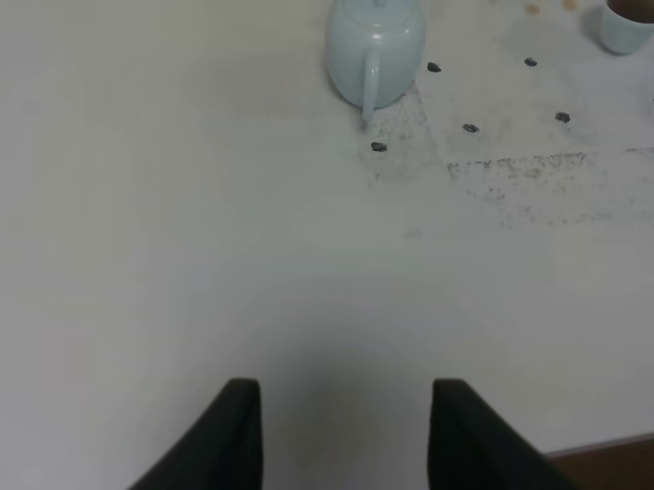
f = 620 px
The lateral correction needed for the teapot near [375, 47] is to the right.
